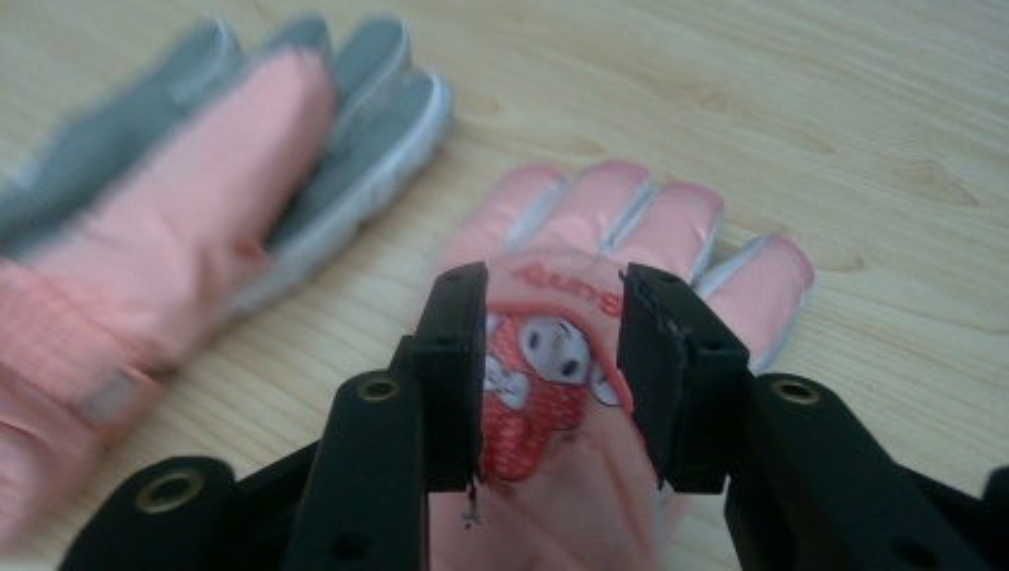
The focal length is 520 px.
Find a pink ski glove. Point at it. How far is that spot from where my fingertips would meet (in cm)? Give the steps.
Where the fingertips would meet: pixel (544, 324), depth ≈ 11.2 cm
Pink ski glove: pixel (113, 303), depth ≈ 13.5 cm
Ahead = object depth - fingertip depth = 13.5 - 11.2 = 2.3 cm
Right of the fingertips ≈ -11.2 cm
Down from the fingertips ≈ -0.4 cm
Straight-line distance = sqrt(ahead^2 + right^2 + down^2) = sqrt(2.3^2 + (-11.2)^2 + (-0.4)^2) = 11.4 cm
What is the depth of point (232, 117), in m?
0.149
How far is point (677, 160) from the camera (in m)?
0.228
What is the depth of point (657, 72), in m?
0.254
